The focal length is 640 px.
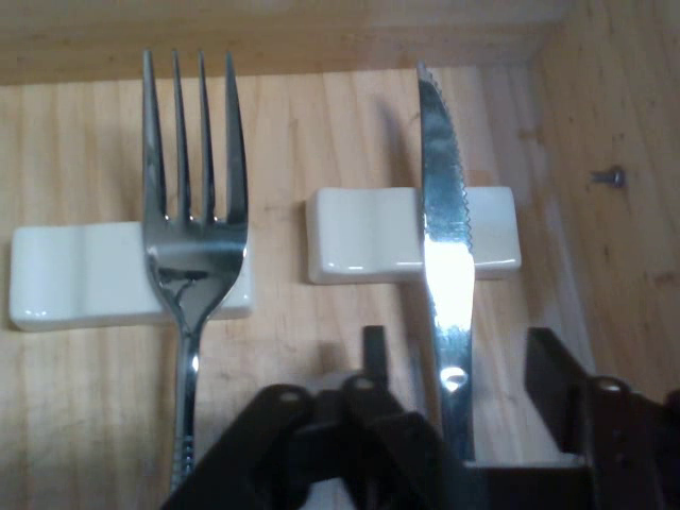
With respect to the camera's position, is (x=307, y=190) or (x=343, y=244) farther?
(x=307, y=190)

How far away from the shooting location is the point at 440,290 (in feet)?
0.72

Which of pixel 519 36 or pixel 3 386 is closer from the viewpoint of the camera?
pixel 3 386

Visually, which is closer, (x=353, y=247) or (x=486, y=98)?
(x=353, y=247)

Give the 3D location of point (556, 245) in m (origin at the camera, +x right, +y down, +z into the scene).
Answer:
(0.082, -0.003, 0.246)

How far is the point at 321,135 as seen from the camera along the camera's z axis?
9.63 inches

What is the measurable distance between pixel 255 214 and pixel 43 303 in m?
0.07

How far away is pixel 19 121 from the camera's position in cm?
22.7

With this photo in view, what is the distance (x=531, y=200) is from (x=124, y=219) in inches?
5.96

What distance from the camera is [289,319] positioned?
0.23m

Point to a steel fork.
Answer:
[191,235]

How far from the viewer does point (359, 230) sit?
0.720ft

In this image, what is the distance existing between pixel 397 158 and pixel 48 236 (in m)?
0.13

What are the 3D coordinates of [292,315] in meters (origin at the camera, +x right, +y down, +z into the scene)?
(-0.017, 0.021, 0.225)

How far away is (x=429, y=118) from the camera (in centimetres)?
23.8

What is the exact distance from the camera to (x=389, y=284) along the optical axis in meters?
0.23

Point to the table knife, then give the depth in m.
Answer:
(446,243), 0.222 m

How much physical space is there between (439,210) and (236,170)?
2.79 inches

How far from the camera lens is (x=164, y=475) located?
205 millimetres
